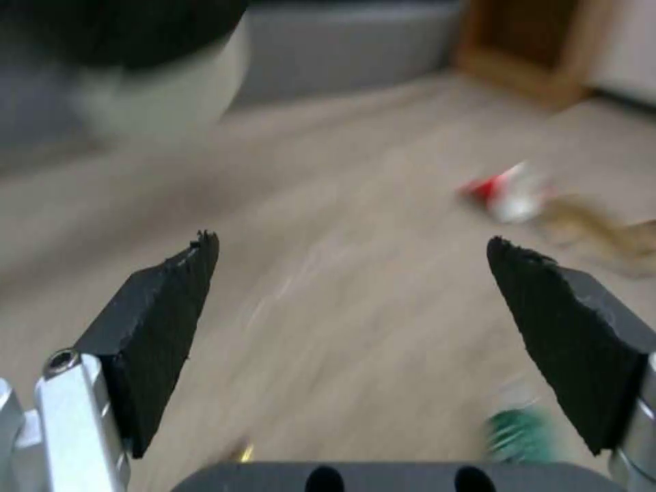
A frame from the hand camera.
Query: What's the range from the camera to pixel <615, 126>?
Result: about 1043 millimetres
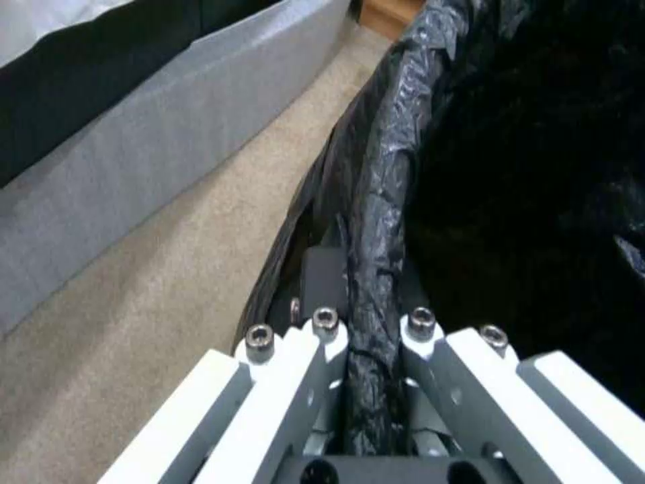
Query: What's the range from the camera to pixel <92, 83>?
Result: about 351 millimetres
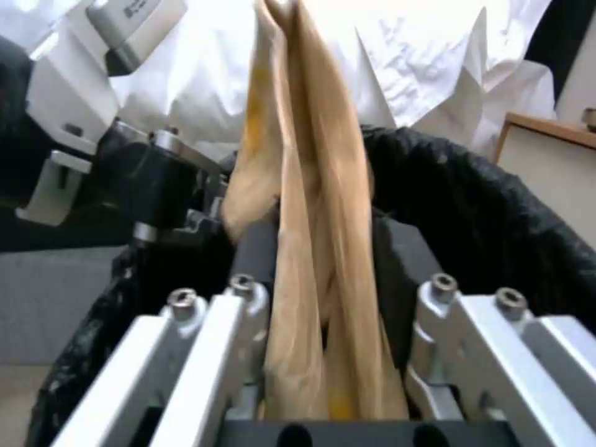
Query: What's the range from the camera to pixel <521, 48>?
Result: about 662 millimetres
